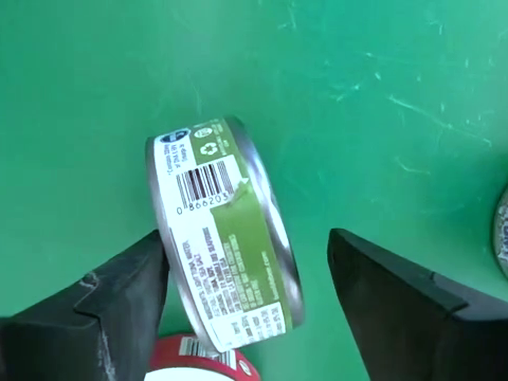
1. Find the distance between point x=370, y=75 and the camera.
178 mm.
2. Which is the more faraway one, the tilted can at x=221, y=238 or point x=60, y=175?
Point x=60, y=175.
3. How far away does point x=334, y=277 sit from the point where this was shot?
100 mm.
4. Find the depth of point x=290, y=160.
179 mm.
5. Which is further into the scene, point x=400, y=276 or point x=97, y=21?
Point x=97, y=21.
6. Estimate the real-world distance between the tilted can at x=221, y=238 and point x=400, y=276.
44 mm.
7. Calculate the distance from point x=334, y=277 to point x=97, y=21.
160 mm.
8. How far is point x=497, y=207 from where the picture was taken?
189 mm.
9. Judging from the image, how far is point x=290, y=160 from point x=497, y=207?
111 mm.
